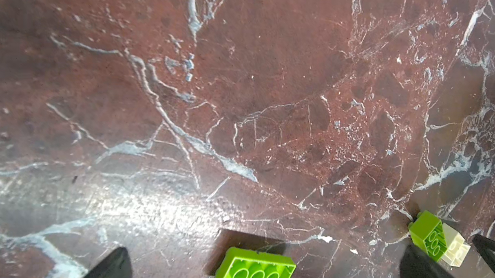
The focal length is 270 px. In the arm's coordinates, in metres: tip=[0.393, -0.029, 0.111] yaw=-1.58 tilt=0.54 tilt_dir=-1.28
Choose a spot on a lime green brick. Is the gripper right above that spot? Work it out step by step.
Lime green brick: pixel (254, 275)
Going straight down, the gripper lands at: (192, 147)
Offset right in the image ≈ 0.037 m
Offset up in the image ≈ -0.112 m
Image right, in the arm's axes = (cos(yaw), sin(yaw)) = (cos(-1.58), sin(-1.58)) = (-0.009, -1.000)
Image up, in the arm's axes = (-sin(yaw), cos(yaw)) = (1.000, -0.009)
Move = offset right · image right + offset up · image up = 0.037 · (-0.009, -1.000) + (-0.112) · (1.000, -0.009) = (-0.112, -0.036) m
Target = tip + move = (0.393, -0.029) + (-0.112, -0.036) = (0.281, -0.065) m
Length of the move = √((-0.112)² + (-0.036)²) = 0.118 m
Lined up (within 0.02 m)? 0.118 ≥ 0.02, so no
